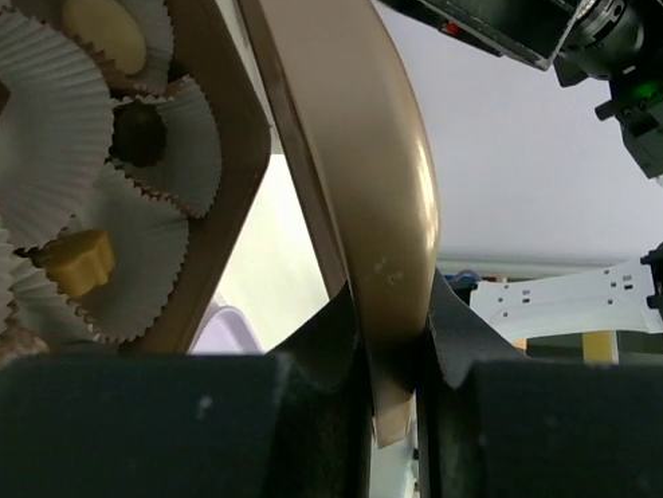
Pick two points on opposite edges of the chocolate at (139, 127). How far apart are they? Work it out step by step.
Real size ≈ 2.9 cm
Endpoints: (136, 165), (142, 104)
Size in the image = √((142 − 136)² + (165 − 104)²) = 61 px
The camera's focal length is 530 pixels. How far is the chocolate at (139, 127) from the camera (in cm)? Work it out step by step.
Distance from the camera = focal length × real size ÷ size in the image = 530 × 2.9 ÷ 61 = 25.2 cm
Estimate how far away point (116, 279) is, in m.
0.235
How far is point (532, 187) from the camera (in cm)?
86.7
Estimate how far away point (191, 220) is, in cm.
25.7
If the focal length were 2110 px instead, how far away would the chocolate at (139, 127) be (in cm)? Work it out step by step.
Distance from the camera = focal length × real size ÷ size in the image = 2110 × 2.9 ÷ 61 = 100.3 cm
